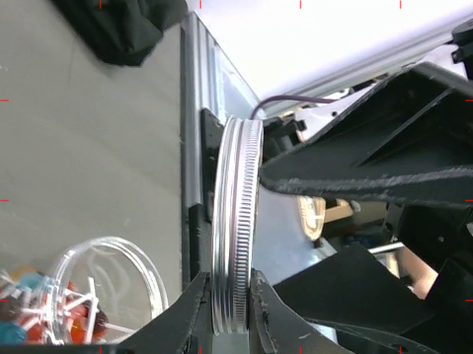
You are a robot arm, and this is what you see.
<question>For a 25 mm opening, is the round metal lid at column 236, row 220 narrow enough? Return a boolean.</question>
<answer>true</answer>
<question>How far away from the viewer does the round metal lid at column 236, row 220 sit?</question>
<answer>~117 mm</answer>
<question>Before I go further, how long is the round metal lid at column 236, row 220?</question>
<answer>~73 mm</answer>
